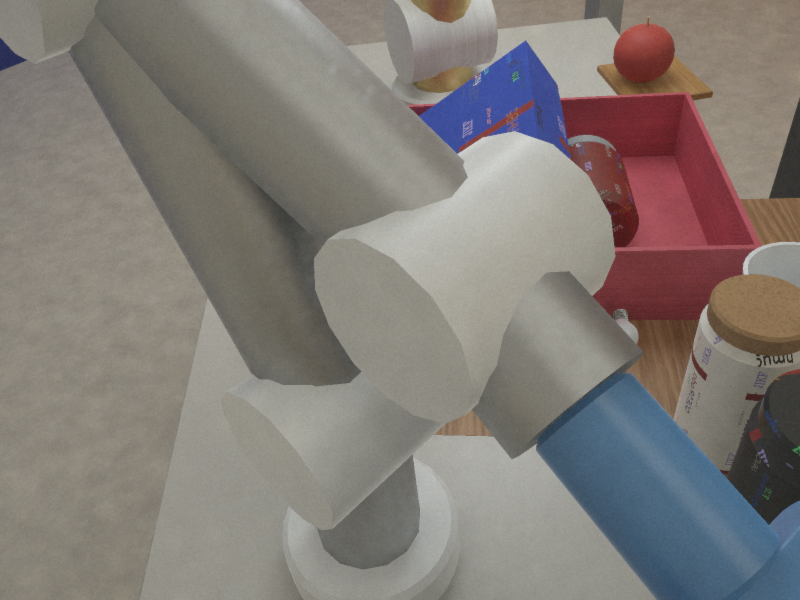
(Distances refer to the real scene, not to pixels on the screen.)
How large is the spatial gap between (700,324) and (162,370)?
1.574 meters

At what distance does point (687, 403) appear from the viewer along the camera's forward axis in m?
0.471

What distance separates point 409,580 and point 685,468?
0.730 feet

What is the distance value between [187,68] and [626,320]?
42.2 centimetres

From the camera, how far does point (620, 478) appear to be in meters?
0.243

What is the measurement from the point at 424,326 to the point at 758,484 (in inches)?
8.70

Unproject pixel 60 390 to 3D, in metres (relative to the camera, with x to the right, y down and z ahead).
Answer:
(-0.846, 0.226, 1.773)

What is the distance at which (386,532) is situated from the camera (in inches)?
15.81

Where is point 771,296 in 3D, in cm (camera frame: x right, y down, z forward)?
(22.0, -0.2, 42.2)

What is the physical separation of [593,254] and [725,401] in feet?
0.705

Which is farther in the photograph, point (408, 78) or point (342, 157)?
point (408, 78)

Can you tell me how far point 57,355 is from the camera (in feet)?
6.132

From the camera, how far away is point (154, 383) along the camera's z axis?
1.762 m

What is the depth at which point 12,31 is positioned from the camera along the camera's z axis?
0.277 metres

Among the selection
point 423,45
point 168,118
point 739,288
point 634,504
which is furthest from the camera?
point 423,45

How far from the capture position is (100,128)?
2.826 m

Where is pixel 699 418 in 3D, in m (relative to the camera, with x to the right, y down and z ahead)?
(0.195, 0.077, 0.462)

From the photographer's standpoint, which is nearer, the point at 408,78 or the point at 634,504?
the point at 634,504

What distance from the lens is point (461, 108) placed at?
68.2 cm

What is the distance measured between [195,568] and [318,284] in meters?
0.276

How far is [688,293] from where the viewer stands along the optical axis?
22.73 inches

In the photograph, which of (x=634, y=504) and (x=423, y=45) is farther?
(x=423, y=45)

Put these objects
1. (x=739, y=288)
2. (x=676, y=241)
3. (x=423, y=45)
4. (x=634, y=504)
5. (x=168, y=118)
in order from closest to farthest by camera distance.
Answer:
(x=634, y=504) < (x=168, y=118) < (x=739, y=288) < (x=676, y=241) < (x=423, y=45)
